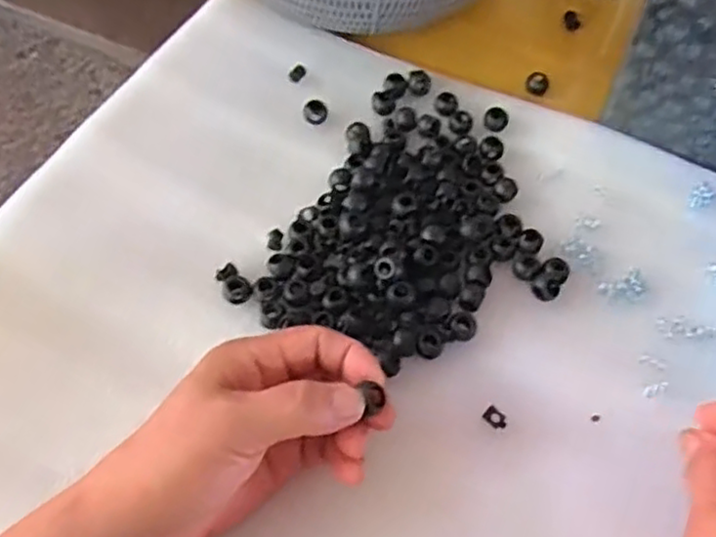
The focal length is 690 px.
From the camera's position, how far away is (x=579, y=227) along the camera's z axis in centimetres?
40.8

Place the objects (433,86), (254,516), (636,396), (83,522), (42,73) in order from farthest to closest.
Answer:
1. (42,73)
2. (433,86)
3. (636,396)
4. (254,516)
5. (83,522)

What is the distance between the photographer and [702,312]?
1.263 ft

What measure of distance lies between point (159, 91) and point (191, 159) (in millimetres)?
50

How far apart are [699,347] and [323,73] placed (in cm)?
28.9

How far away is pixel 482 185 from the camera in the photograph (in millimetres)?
415

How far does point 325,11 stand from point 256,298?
21.7 cm

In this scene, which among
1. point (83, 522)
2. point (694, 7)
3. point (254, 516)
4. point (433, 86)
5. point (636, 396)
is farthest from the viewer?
point (433, 86)

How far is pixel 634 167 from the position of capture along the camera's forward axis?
0.43 meters

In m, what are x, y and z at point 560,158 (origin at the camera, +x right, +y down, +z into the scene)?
(0.128, -0.070, 0.434)

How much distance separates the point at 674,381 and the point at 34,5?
1.25m

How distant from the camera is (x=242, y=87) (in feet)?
1.45

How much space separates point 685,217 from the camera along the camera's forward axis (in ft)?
1.36

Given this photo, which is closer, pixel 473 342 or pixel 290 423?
pixel 290 423

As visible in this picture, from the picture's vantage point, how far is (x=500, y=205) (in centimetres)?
41.0

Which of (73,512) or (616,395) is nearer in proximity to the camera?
(73,512)

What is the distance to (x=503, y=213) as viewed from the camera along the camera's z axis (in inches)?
16.03

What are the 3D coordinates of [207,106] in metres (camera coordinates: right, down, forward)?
(-0.094, -0.101, 0.430)

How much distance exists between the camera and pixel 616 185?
1.392ft

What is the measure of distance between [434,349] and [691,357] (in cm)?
14.0

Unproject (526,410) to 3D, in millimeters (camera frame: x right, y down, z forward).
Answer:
(87, 73, 354)

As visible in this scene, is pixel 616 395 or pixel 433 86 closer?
pixel 616 395

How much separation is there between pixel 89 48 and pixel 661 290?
1.08 m
